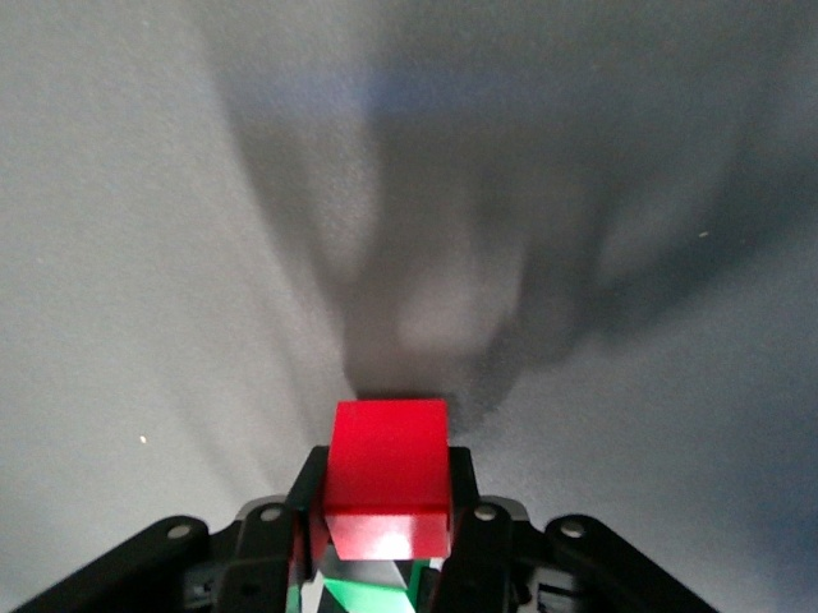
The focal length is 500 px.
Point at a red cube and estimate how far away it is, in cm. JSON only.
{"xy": [387, 492], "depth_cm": 13.0}
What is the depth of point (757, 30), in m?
0.092
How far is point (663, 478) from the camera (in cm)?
18.1
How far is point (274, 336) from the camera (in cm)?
15.7
